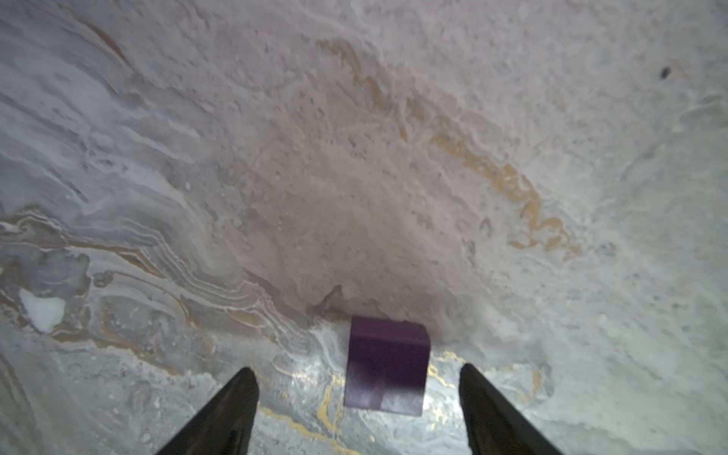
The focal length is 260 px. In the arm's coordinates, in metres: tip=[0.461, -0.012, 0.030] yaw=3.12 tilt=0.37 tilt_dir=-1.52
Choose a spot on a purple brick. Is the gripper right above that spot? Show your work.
Purple brick: at (385, 368)
Where the gripper would land: (358, 376)
Gap right in the picture ≈ 0.010 m
Gap up in the picture ≈ 0.005 m
Picture right, in the arm's axes = (cos(yaw), sin(yaw)) = (cos(3.12), sin(3.12)) = (-1.000, 0.022)
Picture up, in the arm's axes = (-sin(yaw), cos(yaw)) = (-0.022, -1.000)
Move = gap right · picture right + gap up · picture up = 0.010 · (-1.000, 0.022) + 0.005 · (-0.022, -1.000) = (-0.010, -0.005) m
Goal = tip + move = (0.461, -0.012) + (-0.010, -0.005) = (0.451, -0.017) m
Length of the move = √((-0.010)² + (-0.005)²) = 0.011 m
Lined up (within 0.02 m)? 0.011 < 0.02, so yes
